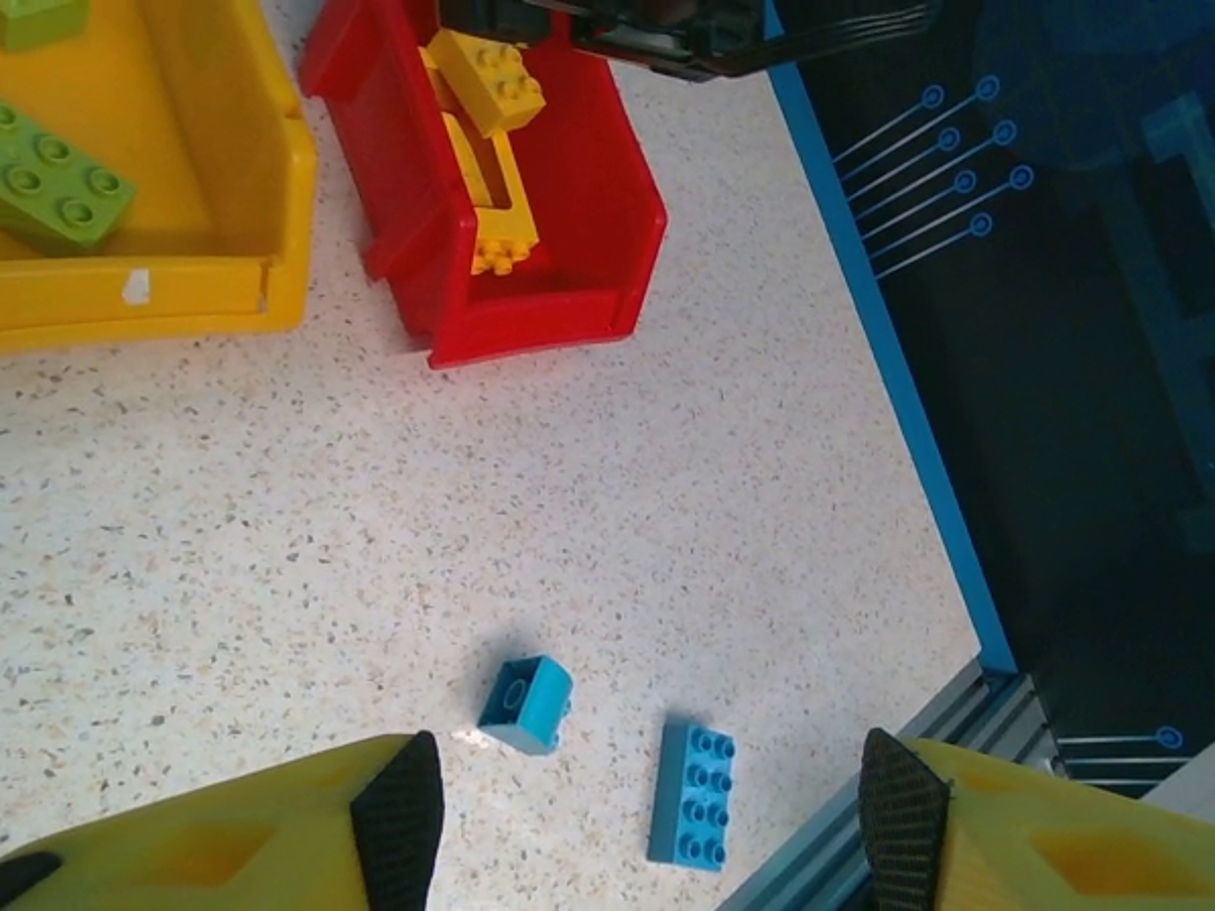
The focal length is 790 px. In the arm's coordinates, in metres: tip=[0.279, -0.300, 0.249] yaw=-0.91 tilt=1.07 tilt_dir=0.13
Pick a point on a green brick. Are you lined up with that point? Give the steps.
Green brick: at (57, 202)
Where the gripper would land if it went straight down: (172, 788)
Offset right in the picture ≈ -0.077 m
Offset up in the picture ≈ 0.180 m
Picture right, in the arm's axes = (cos(yaw), sin(yaw)) = (cos(-0.91), sin(-0.91)) = (0.614, -0.790)
Picture up, in the arm's axes = (-sin(yaw), cos(yaw)) = (0.790, 0.614)
Move = offset right * picture right + offset up * picture up = -0.077 * (0.614, -0.790) + 0.180 * (0.790, 0.614) = (0.095, 0.171) m
New position = tip + move = (0.279, -0.300) + (0.095, 0.171) = (0.374, -0.129) m
Distance to move = sqrt(0.095^2 + 0.171^2) = 0.196 m
Lined up (within 0.02 m)? 0.196 >= 0.02, so no
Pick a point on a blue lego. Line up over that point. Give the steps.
Blue lego: at (693, 783)
Where the gripper would land if it went straight down: (172, 788)
Offset right in the picture ≈ 0.216 m
Offset up in the picture ≈ 0.006 m
Picture right, in the arm's axes = (cos(yaw), sin(yaw)) = (cos(-0.91), sin(-0.91)) = (0.614, -0.790)
Picture up, in the arm's axes = (-sin(yaw), cos(yaw)) = (0.790, 0.614)
Move = offset right * picture right + offset up * picture up = 0.216 * (0.614, -0.790) + 0.006 * (0.790, 0.614) = (0.137, -0.167) m
New position = tip + move = (0.279, -0.300) + (0.137, -0.167) = (0.416, -0.467) m
Distance to move = sqrt(0.137^2 + (-0.167)^2) = 0.216 m
Already lined up (within 0.02 m)? 0.216 >= 0.02, so no
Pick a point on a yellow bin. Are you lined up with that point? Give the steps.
Yellow bin: at (175, 90)
Where the gripper would land if it went straight down: (172, 788)
Offset right in the picture ≈ -0.054 m
Offset up in the picture ≈ 0.253 m
Picture right, in the arm's axes = (cos(yaw), sin(yaw)) = (cos(-0.91), sin(-0.91)) = (0.614, -0.790)
Picture up, in the arm's axes = (-sin(yaw), cos(yaw)) = (0.790, 0.614)
Move = offset right * picture right + offset up * picture up = -0.054 * (0.614, -0.790) + 0.253 * (0.790, 0.614) = (0.167, 0.198) m
New position = tip + move = (0.279, -0.300) + (0.167, 0.198) = (0.446, -0.102) m
Distance to move = sqrt(0.167^2 + 0.198^2) = 0.259 m
Lined up (within 0.02 m)? 0.259 >= 0.02, so no
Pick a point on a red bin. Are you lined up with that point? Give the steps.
Red bin: at (576, 293)
Where the gripper would land if it went straight down: (172, 788)
Offset right in the picture ≈ 0.116 m
Offset up in the picture ≈ 0.220 m
Picture right, in the arm's axes = (cos(yaw), sin(yaw)) = (cos(-0.91), sin(-0.91)) = (0.614, -0.790)
Picture up, in the arm's axes = (-sin(yaw), cos(yaw)) = (0.790, 0.614)
Move = offset right * picture right + offset up * picture up = 0.116 * (0.614, -0.790) + 0.220 * (0.790, 0.614) = (0.245, 0.043) m
New position = tip + move = (0.279, -0.300) + (0.245, 0.043) = (0.524, -0.257) m
Distance to move = sqrt(0.245^2 + 0.043^2) = 0.249 m
Lined up (within 0.02 m)? 0.249 >= 0.02, so no
